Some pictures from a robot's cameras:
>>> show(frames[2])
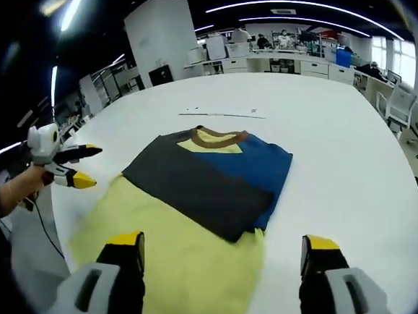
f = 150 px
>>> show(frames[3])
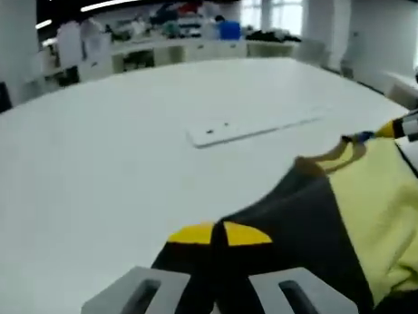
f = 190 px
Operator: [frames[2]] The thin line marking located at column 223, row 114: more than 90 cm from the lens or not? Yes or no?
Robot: No.
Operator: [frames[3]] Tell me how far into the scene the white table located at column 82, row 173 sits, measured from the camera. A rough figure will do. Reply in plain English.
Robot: Relative to the camera, the white table located at column 82, row 173 sits at a depth of 22 cm.
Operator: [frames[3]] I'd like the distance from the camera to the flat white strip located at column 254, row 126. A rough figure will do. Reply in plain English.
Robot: The flat white strip located at column 254, row 126 lies at roughly 30 cm from the camera.
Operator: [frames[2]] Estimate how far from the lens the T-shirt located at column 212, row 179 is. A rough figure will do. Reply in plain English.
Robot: Along the camera's viewing axis, the T-shirt located at column 212, row 179 is 25 cm out.
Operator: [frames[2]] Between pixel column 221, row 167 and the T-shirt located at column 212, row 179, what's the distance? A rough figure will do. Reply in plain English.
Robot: The segment joining pixel column 221, row 167 and the T-shirt located at column 212, row 179 has a length of 3 cm.
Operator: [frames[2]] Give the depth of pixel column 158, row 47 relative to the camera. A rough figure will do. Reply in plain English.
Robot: Measured from the camera, pixel column 158, row 47 is 213 cm away.
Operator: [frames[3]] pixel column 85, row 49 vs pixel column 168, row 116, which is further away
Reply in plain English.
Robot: From the camera's viewpoint, the farther of pixel column 85, row 49 and pixel column 168, row 116 is pixel column 85, row 49.
